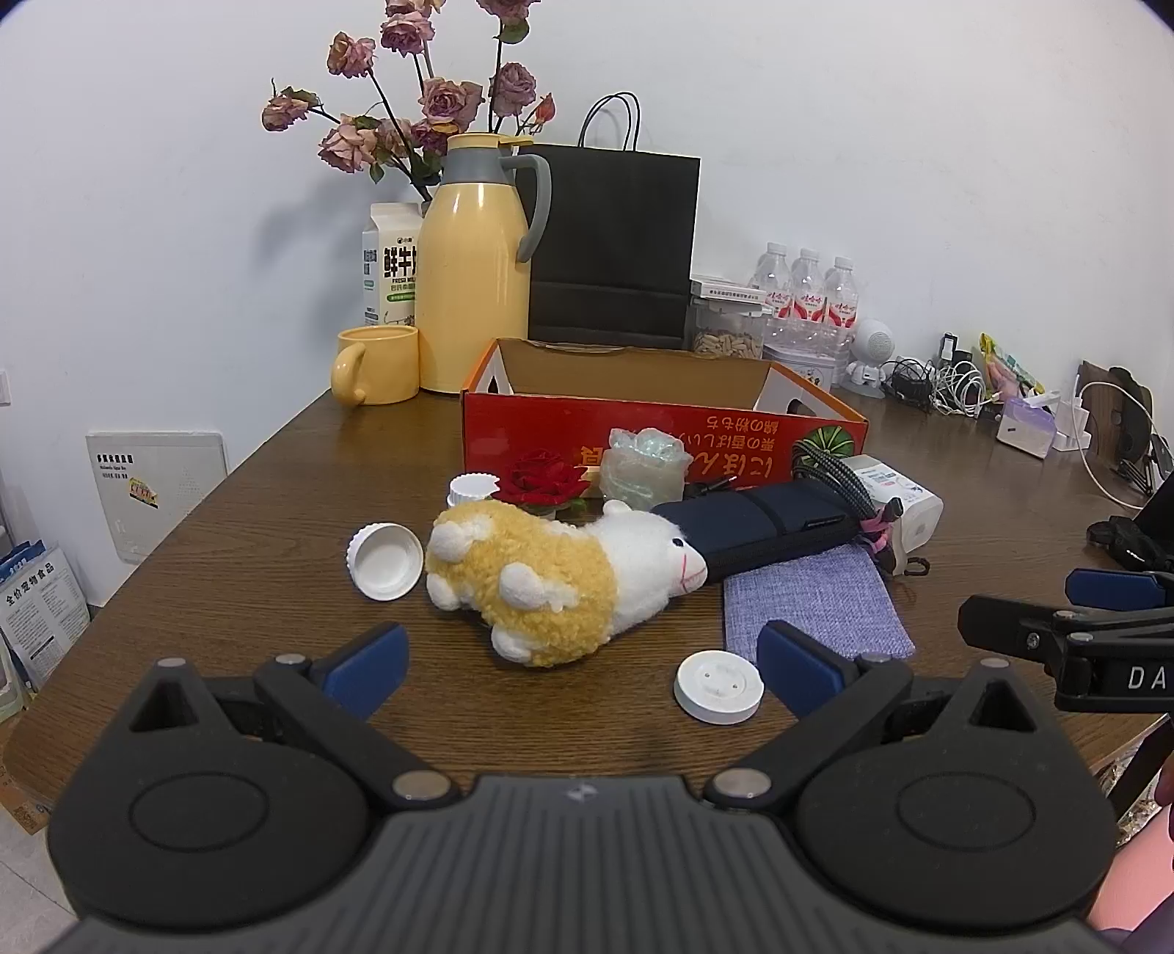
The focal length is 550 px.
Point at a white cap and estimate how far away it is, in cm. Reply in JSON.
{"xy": [719, 687], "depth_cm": 22.5}
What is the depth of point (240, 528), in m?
0.325
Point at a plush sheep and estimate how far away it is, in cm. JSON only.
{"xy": [556, 588], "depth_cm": 21.7}
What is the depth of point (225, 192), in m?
0.696
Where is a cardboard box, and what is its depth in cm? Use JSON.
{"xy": [735, 412], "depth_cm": 39.6}
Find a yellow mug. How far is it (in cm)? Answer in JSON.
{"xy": [376, 365], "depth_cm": 55.6}
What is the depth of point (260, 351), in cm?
82.7
